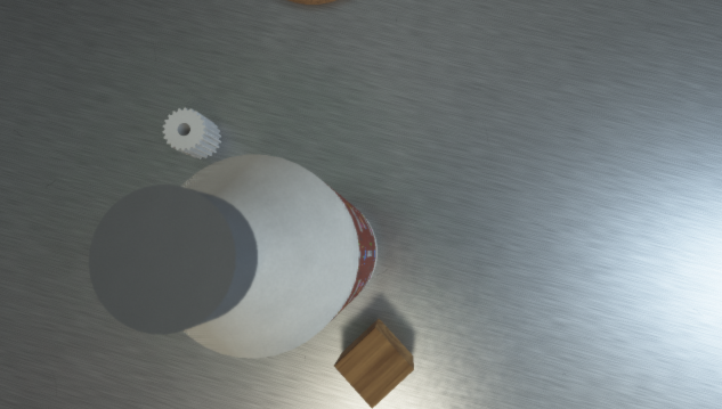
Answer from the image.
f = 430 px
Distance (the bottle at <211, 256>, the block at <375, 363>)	15.2 centimetres
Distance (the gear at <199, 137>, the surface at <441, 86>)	14.2 centimetres
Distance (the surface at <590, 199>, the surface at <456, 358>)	12.0 centimetres
